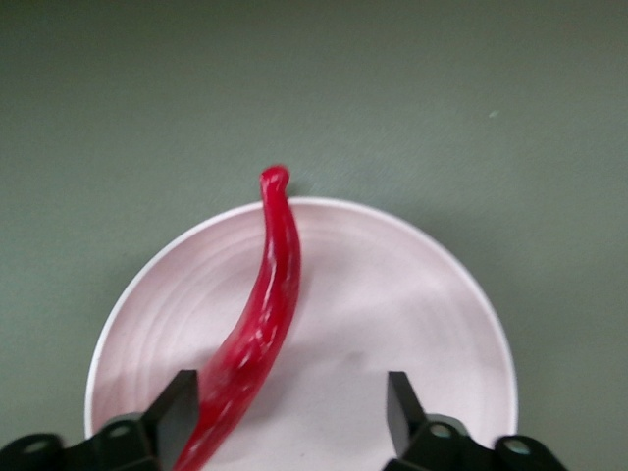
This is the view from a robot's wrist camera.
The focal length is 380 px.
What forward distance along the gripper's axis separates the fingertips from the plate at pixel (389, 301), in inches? 1.1
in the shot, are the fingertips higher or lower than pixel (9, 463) higher
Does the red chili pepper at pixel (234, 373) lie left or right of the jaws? left
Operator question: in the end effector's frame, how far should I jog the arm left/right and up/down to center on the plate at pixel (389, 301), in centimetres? right: 4.6 and up: 2.9
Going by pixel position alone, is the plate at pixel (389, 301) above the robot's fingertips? yes
